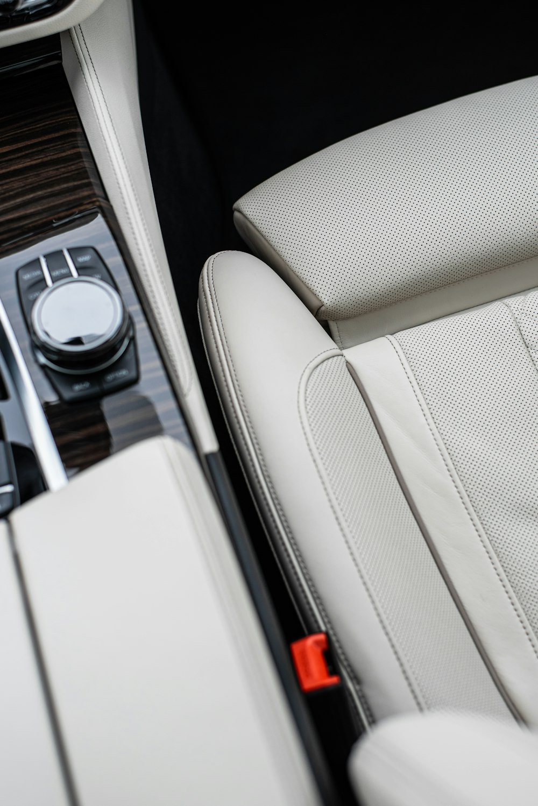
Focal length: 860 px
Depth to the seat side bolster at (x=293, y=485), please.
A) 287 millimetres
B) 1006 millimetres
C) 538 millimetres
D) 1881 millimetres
C)
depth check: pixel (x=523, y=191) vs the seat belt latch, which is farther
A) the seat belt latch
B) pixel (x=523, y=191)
B)
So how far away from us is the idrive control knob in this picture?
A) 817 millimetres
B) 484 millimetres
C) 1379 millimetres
B)
